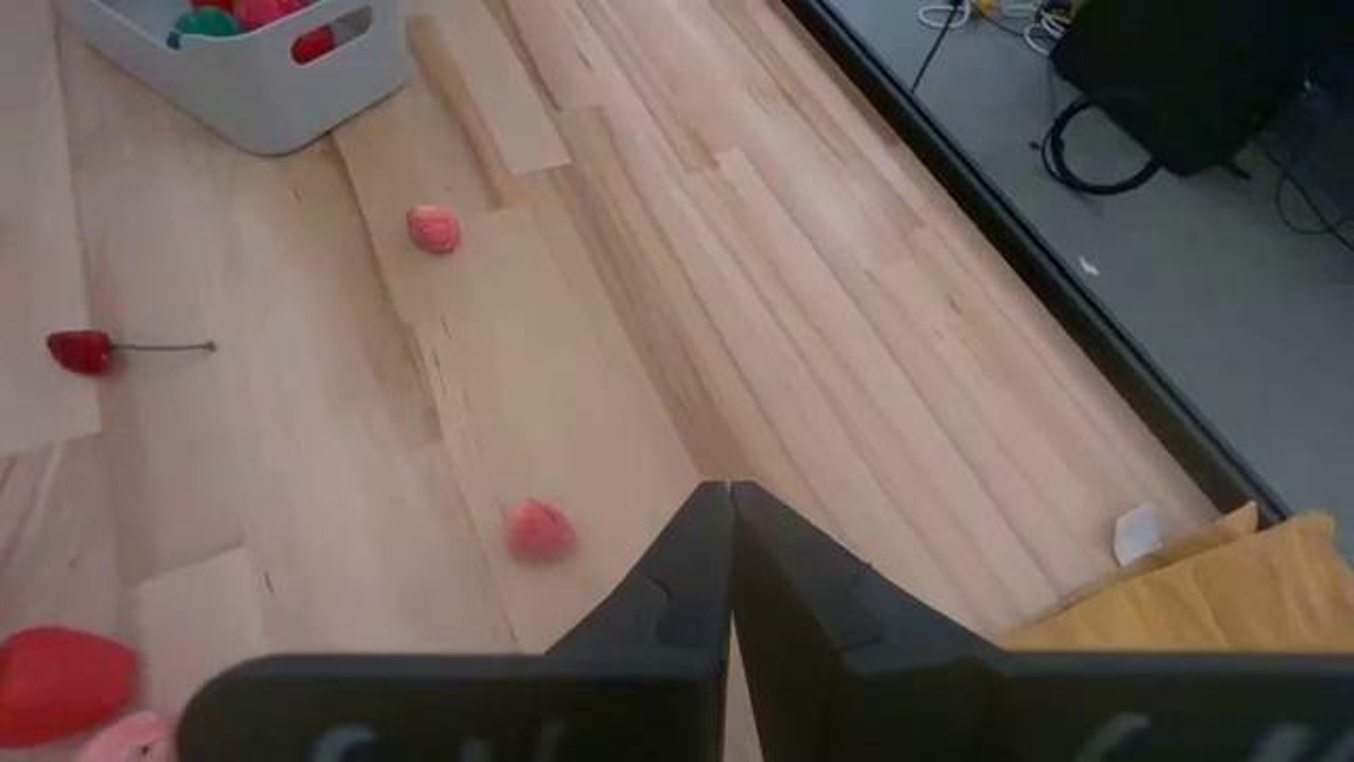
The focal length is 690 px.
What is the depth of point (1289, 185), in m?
2.091
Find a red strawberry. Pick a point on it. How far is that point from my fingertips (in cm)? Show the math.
Where the fingertips would meet: at (737, 502), depth ≈ 10.9 cm
Red strawberry: at (542, 538), depth ≈ 30.5 cm
Ahead = object depth - fingertip depth = 30.5 - 10.9 = 19.6 cm
Right of the fingertips ≈ -6.7 cm
Down from the fingertips ≈ 5.0 cm
Distance = sqrt(ahead^2 + right^2 + down^2) = sqrt(19.6^2 + (-6.7)^2 + 5.0^2) = 21.3 cm
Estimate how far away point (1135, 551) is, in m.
0.369
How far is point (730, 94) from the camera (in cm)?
51.8
